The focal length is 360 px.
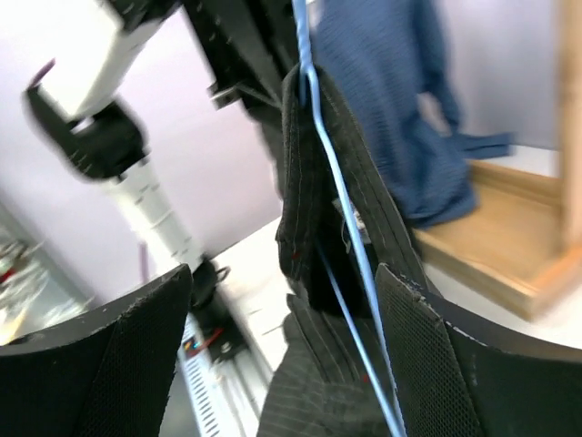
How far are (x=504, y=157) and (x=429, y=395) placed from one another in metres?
0.826

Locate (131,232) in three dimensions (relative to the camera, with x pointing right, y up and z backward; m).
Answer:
(-0.384, -0.027, -0.855)

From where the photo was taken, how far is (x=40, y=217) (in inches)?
29.82

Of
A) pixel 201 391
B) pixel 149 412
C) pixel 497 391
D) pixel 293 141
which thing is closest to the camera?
pixel 497 391

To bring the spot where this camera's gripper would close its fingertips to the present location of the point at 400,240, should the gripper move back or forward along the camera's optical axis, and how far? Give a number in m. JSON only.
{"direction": "forward", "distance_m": 0.043}

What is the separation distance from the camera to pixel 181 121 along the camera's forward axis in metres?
0.823

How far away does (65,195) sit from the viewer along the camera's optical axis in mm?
765

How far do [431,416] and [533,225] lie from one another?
2.004 ft

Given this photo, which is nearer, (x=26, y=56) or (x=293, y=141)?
(x=293, y=141)

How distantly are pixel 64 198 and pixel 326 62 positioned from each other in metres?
0.641

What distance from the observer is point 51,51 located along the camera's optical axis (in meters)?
0.672

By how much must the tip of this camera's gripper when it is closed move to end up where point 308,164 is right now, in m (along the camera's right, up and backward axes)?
(0.013, 0.050, -0.041)

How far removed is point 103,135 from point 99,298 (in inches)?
22.48

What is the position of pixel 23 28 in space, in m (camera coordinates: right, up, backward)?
(-0.486, 0.349, -0.640)

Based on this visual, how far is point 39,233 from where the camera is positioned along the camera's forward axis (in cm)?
76.8

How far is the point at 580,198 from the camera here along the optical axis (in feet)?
1.414

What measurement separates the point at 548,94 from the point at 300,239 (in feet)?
2.505

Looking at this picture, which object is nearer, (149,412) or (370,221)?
(149,412)

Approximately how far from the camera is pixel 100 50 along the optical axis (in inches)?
13.39

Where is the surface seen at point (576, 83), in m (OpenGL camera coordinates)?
(0.285, 0.138, -0.352)

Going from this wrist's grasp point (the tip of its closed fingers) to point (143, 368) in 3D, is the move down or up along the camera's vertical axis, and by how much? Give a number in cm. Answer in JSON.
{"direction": "down", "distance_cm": 2.0}

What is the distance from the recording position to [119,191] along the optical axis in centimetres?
48.0

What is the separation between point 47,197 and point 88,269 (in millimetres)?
190

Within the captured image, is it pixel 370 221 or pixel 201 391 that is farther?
pixel 201 391

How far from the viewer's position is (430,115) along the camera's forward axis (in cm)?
86.4

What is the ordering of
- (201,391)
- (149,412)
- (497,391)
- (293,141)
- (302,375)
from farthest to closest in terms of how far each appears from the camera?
1. (201,391)
2. (302,375)
3. (293,141)
4. (149,412)
5. (497,391)

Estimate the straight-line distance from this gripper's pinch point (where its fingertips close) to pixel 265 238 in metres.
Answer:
0.724
